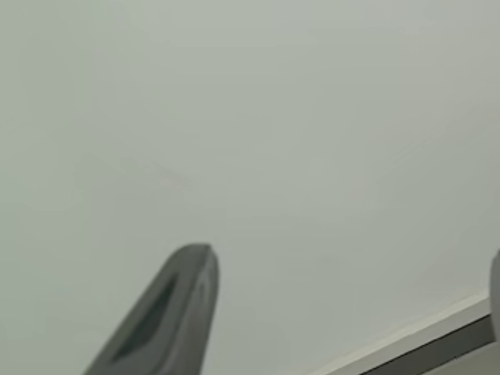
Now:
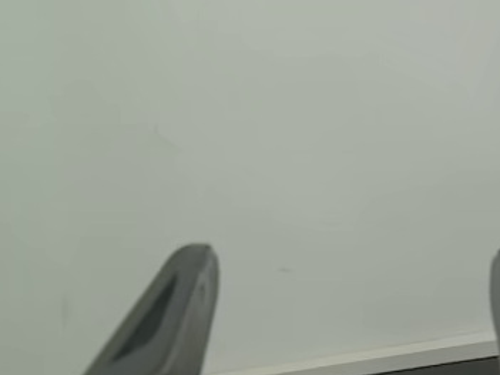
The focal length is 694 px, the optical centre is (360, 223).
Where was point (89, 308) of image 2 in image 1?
hidden
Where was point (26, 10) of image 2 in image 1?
[10, 97]
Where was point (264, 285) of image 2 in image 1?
[313, 283]
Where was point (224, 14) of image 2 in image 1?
[189, 39]
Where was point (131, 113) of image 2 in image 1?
[137, 160]
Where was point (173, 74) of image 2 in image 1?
[161, 112]
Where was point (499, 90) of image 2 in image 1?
[474, 24]
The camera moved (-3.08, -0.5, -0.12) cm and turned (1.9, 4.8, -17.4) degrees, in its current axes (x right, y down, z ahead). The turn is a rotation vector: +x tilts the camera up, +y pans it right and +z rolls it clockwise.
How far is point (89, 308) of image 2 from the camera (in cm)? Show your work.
In image 1: hidden, so can't triangulate
Estimated depth ≈ 81.3 cm
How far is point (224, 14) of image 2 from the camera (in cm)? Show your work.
In image 1: (189, 39)
Lens distortion: small
With the camera's turn undone = (189, 39) rotated by (-1.9, -4.8, 17.4) degrees = (190, 8)
Disparity in x = 190 - 224 = -34 px
Pixels from centre = 190 - 360 = -170 px
Depth = (focal length * move right - pixels from centre * move ahead) / disparity = (694 * (-3.08) - (-170) * (-0.12)) / (-34) = (-2137.52 - 20.4) / (-34) = -2157.92 / (-34) = 63.5 cm
